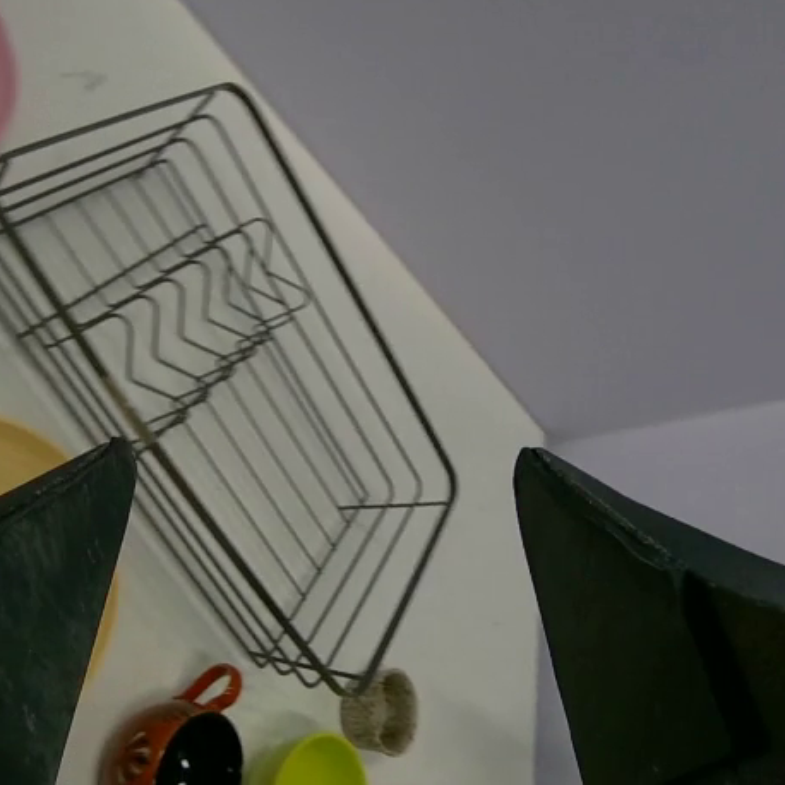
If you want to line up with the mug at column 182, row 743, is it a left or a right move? left
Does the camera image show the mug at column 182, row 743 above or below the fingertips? Below.
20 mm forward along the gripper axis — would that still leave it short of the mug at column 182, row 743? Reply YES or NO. NO.
